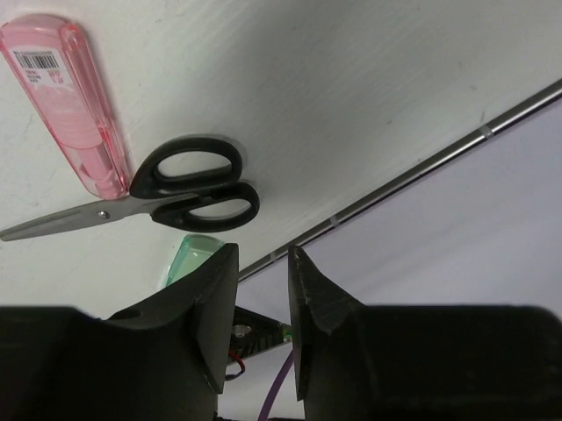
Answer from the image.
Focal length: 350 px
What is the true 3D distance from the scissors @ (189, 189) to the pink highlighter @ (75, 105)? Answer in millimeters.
64 millimeters
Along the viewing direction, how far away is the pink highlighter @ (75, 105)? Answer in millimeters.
133 millimeters
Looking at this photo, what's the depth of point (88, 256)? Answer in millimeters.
229 millimeters
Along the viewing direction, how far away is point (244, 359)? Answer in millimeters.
386 millimeters
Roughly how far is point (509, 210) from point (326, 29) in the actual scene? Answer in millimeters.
174 millimeters
